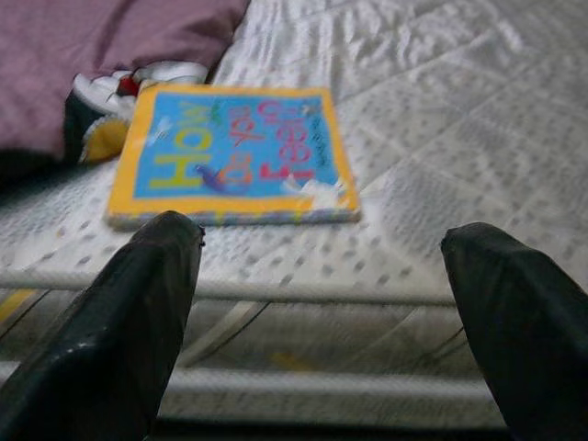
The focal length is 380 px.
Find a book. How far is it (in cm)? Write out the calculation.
Position in the image: (234, 155)
Opposite edges: (119, 157), (344, 149)
Size in pixels = sqrt((344 - 119)^2 + (157 - 149)^2) = 225 px
Physical size ≈ 19.0 cm
Depth = focal length * physical size / size in pixels = 380 * 19.0 / 225 = 32.1 cm
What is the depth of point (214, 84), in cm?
41.3
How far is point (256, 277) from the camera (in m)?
0.252
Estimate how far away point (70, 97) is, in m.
0.308
